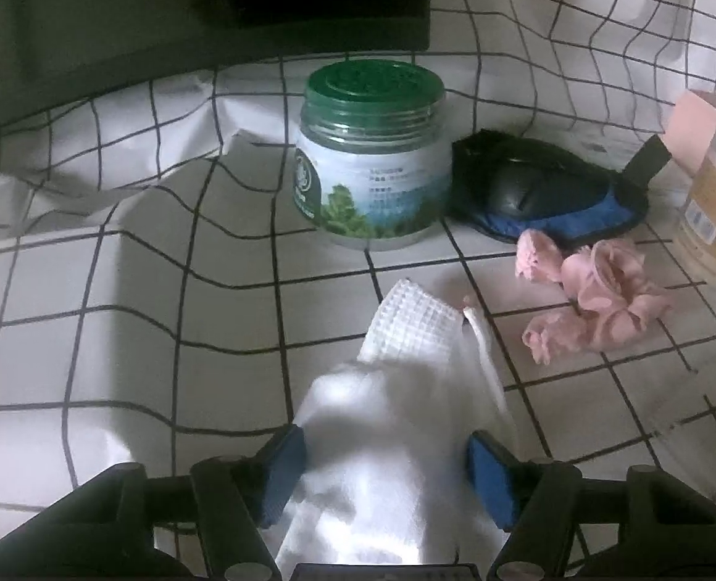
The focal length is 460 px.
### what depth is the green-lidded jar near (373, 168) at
197 millimeters

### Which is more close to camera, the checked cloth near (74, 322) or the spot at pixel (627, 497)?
the spot at pixel (627, 497)

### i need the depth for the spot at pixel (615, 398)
175 millimeters

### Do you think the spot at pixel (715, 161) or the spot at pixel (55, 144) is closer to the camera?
the spot at pixel (715, 161)

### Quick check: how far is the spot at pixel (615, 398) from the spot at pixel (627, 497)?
117 millimeters

